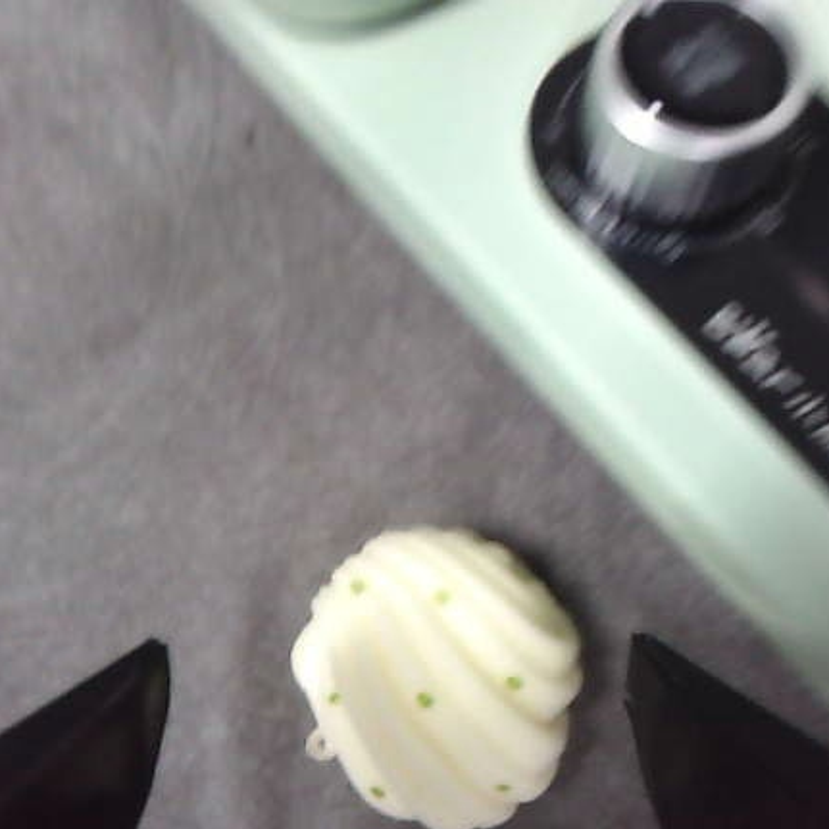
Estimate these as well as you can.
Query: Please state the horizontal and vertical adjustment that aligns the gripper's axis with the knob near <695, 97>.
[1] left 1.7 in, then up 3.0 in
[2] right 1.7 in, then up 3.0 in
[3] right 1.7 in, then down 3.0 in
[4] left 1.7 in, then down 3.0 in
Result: 2
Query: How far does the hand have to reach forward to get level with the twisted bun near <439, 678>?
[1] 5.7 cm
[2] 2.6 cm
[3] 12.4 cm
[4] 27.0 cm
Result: 2
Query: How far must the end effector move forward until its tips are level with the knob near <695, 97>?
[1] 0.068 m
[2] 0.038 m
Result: 2
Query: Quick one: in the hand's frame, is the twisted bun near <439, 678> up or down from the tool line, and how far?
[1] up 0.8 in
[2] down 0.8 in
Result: 2
